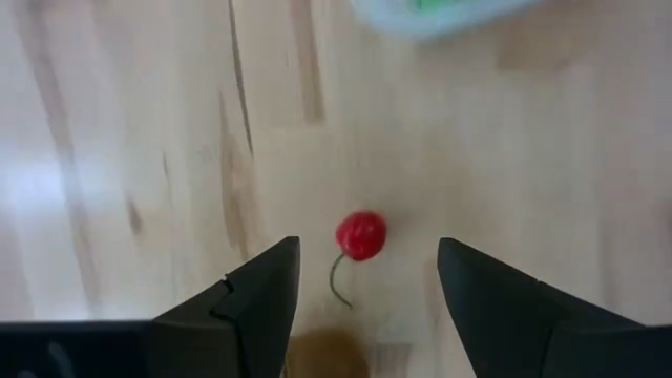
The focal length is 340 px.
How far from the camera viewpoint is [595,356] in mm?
50

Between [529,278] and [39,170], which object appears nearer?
[529,278]

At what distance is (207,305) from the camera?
6.3cm

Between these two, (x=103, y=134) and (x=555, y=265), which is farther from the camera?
(x=103, y=134)

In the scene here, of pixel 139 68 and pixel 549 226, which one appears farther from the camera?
pixel 139 68

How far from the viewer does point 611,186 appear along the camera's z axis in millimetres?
192

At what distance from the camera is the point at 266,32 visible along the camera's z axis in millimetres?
219

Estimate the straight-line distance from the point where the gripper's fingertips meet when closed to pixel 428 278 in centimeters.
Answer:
11.7

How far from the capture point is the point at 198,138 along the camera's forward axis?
23.4cm

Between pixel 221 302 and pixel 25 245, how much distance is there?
0.967ft

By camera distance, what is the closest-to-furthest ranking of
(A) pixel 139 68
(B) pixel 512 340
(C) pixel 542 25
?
(B) pixel 512 340 → (C) pixel 542 25 → (A) pixel 139 68

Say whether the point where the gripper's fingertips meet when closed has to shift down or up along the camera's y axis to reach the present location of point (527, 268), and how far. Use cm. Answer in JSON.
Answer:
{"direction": "down", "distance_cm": 2.6}

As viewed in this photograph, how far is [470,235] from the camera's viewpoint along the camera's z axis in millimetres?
206

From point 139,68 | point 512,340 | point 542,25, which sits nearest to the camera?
point 512,340

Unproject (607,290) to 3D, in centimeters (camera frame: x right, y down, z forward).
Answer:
(15.6, 5.7, 19.5)

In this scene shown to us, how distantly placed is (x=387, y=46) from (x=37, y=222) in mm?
287

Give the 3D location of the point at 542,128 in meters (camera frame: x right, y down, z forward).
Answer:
(0.119, -0.037, 0.197)

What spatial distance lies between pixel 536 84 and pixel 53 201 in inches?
13.44

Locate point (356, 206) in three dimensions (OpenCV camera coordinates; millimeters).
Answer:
(11, 9, 216)

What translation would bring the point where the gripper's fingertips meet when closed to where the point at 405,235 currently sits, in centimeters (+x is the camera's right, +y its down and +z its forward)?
(3.2, 0.8, 10.3)

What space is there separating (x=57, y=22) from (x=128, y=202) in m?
0.139

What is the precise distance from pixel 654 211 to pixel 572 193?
0.043 metres

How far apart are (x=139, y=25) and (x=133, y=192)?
0.381ft

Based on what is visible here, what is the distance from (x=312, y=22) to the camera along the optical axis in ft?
0.701

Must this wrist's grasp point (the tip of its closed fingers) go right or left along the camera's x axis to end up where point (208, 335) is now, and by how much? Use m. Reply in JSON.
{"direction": "left", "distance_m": 0.029}

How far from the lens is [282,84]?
221 millimetres

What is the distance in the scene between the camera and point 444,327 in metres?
0.212
